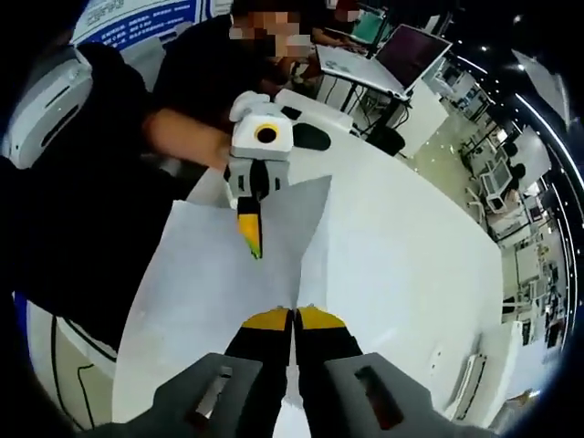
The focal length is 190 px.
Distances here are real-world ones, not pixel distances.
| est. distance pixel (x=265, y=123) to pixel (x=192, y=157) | 18.8 centimetres. |
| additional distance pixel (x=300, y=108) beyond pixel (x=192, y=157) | 14.7 centimetres. |
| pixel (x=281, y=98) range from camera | 45.8 centimetres. |
